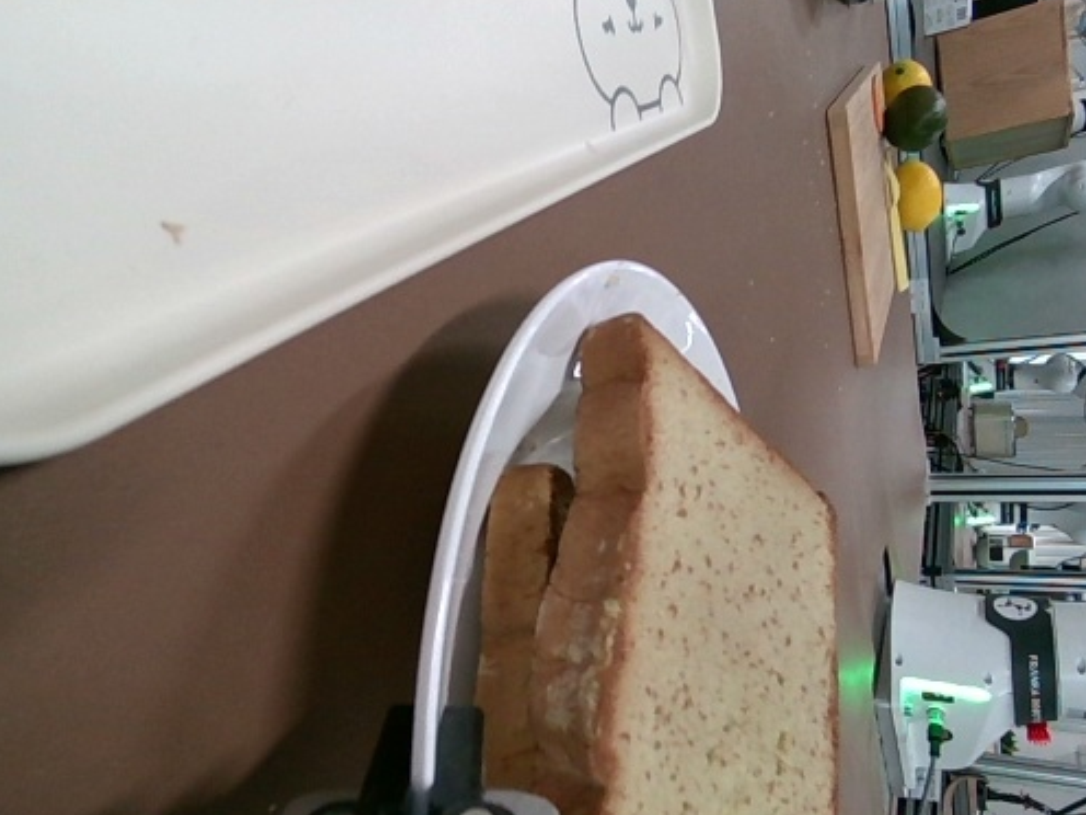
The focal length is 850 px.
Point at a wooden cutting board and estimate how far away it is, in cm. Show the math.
Pixel: (863, 161)
Opposite edges: (855, 77), (884, 328)
Apparent span = √((884 - 855)² + (328 - 77)²) = 253 px
True span ≈ 24.4 cm
Distance from the camera = focal length × true span / apparent span = 850 × 24.4 / 253 = 82.0 cm
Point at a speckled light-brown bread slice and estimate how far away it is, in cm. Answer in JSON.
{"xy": [684, 667], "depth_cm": 17.7}
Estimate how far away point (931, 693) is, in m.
0.79
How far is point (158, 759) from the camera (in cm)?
12.8
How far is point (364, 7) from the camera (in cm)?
17.9
